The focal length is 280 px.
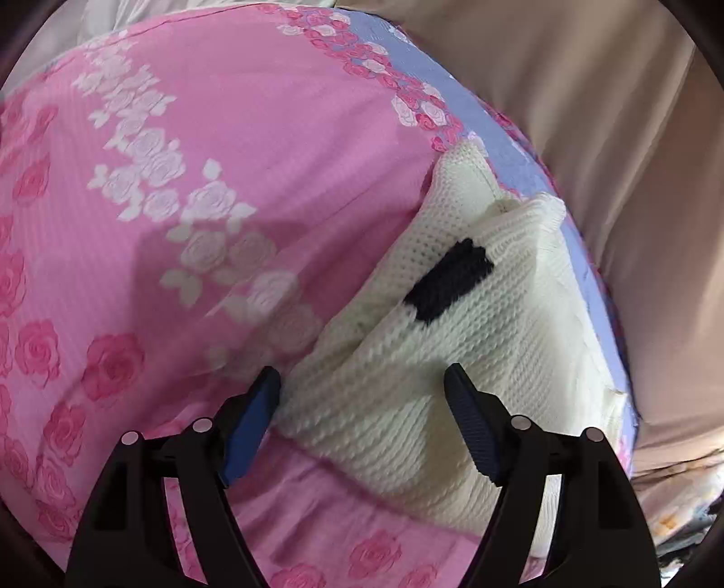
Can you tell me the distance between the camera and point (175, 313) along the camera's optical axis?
0.110m

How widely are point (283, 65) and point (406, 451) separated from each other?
12.14 inches

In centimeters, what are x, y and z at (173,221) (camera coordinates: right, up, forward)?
(-9.9, 3.9, 11.9)

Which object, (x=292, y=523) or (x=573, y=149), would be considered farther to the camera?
(x=573, y=149)

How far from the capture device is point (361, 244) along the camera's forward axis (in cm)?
16.4

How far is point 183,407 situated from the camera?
100mm

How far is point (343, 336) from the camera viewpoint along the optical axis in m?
0.117

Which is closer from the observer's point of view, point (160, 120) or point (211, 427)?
point (211, 427)

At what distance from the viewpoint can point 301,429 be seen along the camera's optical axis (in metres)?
0.104

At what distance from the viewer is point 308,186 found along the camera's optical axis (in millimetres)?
162

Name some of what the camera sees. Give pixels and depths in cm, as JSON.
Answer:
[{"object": "cream knitted sweater", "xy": [407, 399], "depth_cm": 11.2}, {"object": "pink rose-print bedspread", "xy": [226, 181], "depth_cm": 13.8}]

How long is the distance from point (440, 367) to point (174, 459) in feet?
0.367

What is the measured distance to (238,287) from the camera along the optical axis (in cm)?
12.7

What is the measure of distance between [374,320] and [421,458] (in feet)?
0.221

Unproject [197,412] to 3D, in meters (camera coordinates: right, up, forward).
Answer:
(-0.074, -0.053, 0.103)

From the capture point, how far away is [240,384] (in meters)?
0.116

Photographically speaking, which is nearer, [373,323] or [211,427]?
[211,427]

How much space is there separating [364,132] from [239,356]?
0.623 feet
